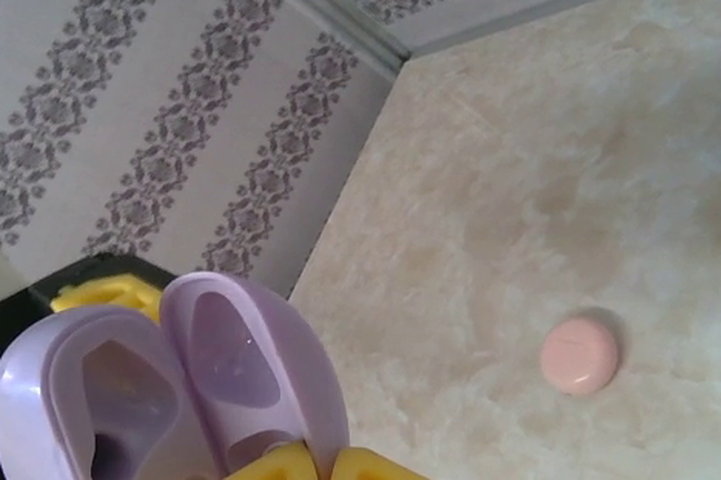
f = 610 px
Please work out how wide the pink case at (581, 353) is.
about 1.8 inches

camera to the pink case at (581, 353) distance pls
about 14.4 inches

